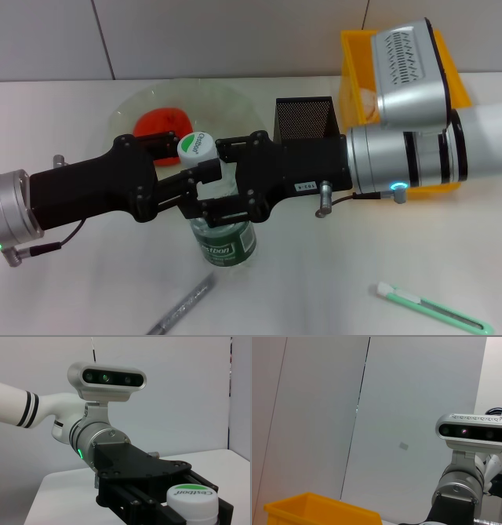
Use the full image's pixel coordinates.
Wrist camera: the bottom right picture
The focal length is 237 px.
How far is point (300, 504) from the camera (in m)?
0.536
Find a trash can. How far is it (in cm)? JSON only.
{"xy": [319, 509], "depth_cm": 54.6}
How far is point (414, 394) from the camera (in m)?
0.818
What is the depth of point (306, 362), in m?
0.573
